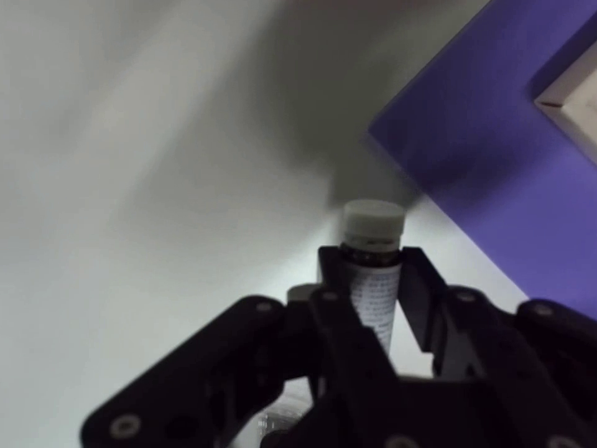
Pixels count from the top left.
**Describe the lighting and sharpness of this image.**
Dim and shadowy, slightly blurry

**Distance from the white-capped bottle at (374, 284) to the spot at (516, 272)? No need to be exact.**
4in

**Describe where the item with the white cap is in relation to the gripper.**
It is held between the black fingers of the gripper.

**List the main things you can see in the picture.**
Black gripper, white-capped bottle, purple-blue flat object, pale surface

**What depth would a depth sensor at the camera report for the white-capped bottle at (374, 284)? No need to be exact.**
6in

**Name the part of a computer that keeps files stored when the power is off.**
The storage drive, such as an SSD or hard disk

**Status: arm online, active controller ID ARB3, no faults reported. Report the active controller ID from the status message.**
The active controller ID is ARB3.

